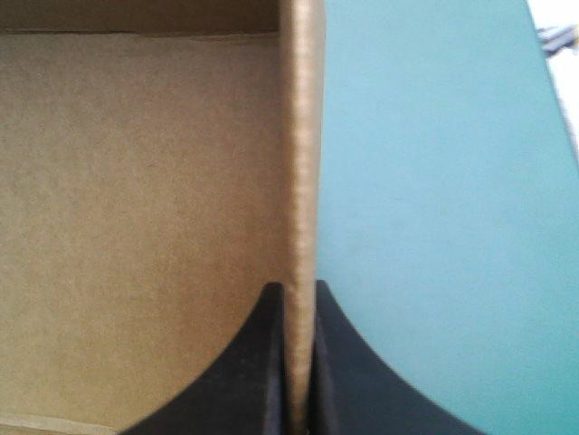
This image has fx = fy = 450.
Operator: What's the distance to the cover at (435, 226) from the camera position? (Unit: cm) No need to be exact.
Robot: 27
Operator: Is the spot at (240, 417) set back farther from the camera than the spot at (450, 198)?
Robot: no
Operator: How long would a straight line from the spot at (368, 287) to the spot at (400, 342) be? (Unit: cm) No need to be exact.
Robot: 4
Operator: Could you work out the distance between the spot at (341, 137) and the cover at (435, 226)? (Unit: cm) No need to be exact.
Robot: 8
